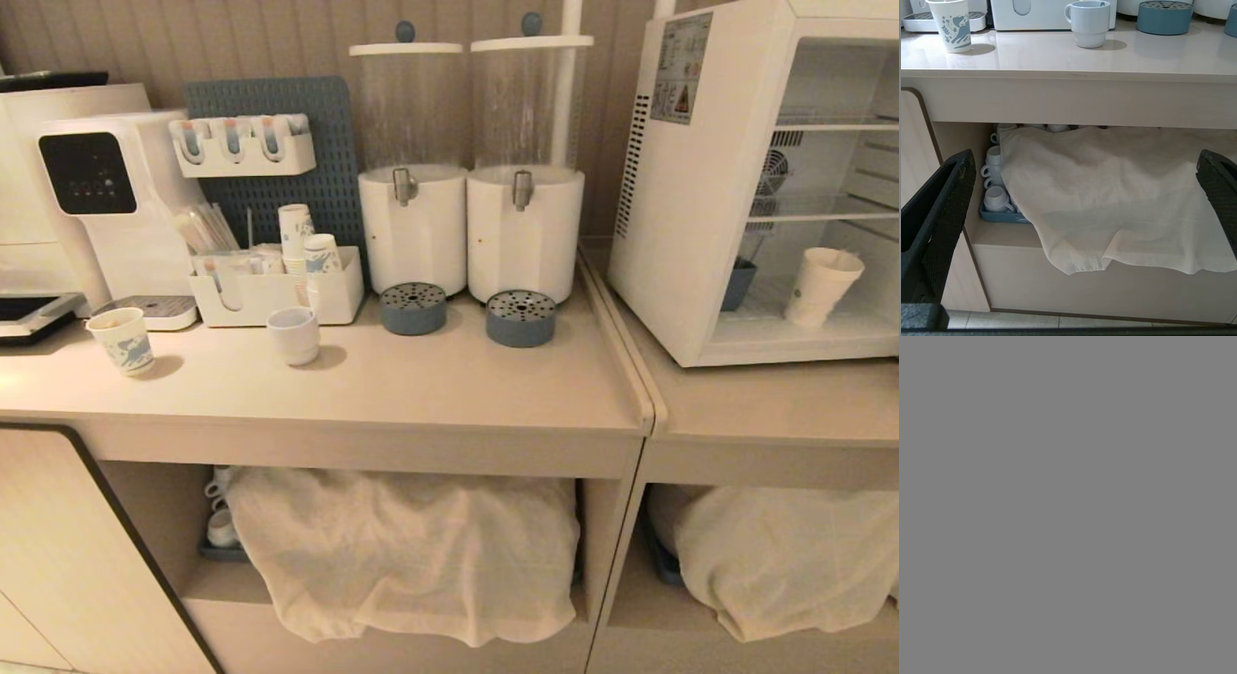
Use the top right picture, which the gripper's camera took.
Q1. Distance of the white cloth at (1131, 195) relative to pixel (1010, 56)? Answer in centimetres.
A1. 45.5 cm

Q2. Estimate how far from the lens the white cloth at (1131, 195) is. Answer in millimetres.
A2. 799 mm

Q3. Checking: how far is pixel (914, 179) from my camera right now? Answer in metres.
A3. 0.674 m

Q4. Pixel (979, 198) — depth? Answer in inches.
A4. 34.6 in

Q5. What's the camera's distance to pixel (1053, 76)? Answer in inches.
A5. 20.3 in

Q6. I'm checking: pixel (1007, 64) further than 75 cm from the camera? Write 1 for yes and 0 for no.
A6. 0

